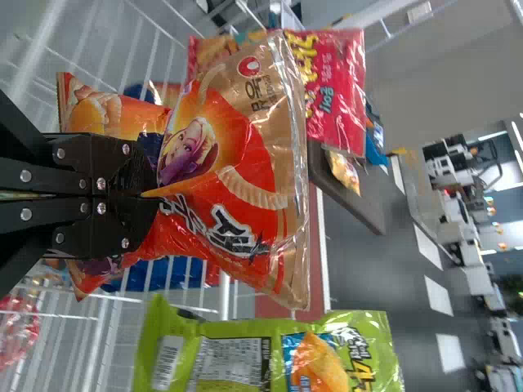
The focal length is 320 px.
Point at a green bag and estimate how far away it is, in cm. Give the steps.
Pixel: (341, 353)
Opposite edges: (139, 343), (391, 343)
Apparent span = 391 - 139 = 252 px
Actual span: about 21.7 cm
Distance from the camera = focal length * actual span / apparent span = 320 * 21.7 / 252 = 27.6 cm
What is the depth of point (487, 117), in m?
1.869
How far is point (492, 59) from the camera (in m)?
1.647
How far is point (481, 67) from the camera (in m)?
1.688
